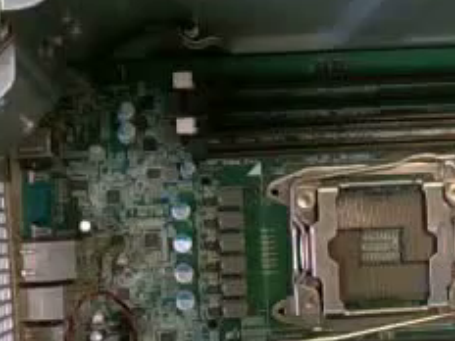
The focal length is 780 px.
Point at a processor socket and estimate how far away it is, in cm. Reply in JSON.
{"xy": [381, 234], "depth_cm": 35.6}
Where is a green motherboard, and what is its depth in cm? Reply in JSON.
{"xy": [181, 230], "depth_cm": 35.7}
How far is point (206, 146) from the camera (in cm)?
35.0
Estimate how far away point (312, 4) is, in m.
0.29
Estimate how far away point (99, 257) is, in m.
0.36
